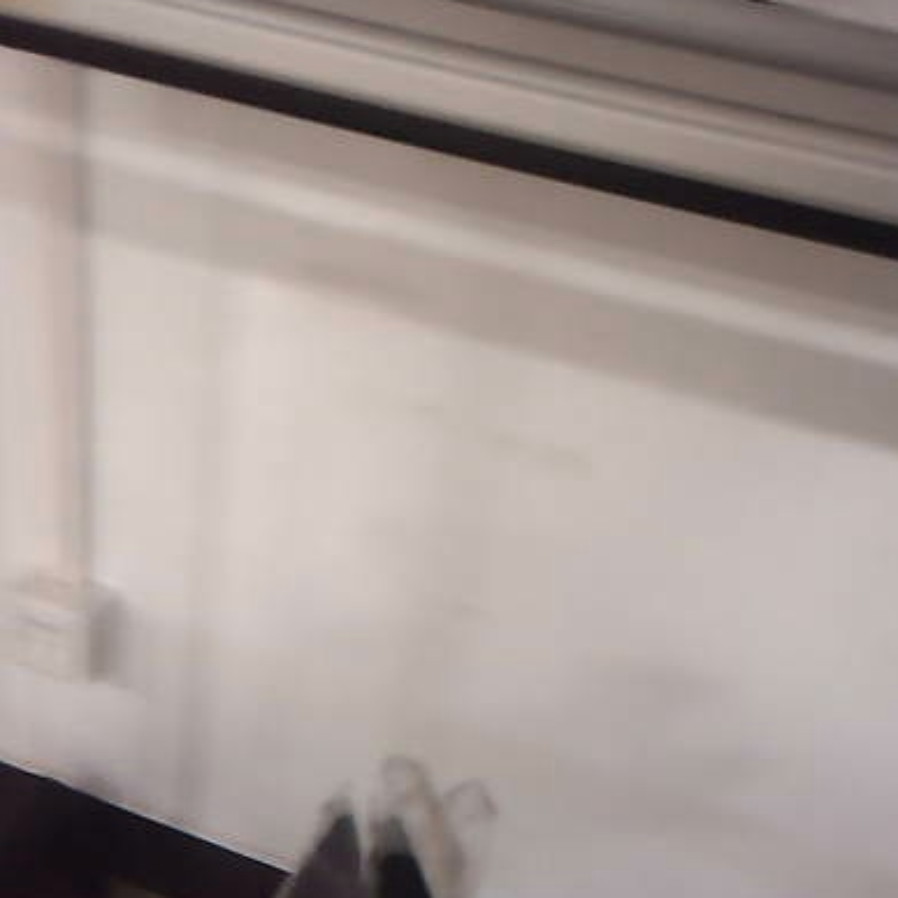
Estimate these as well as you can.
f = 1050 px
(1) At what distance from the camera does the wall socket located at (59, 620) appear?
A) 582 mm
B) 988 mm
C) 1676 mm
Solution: B
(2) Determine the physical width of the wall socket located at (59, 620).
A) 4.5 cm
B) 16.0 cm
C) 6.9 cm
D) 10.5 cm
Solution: D
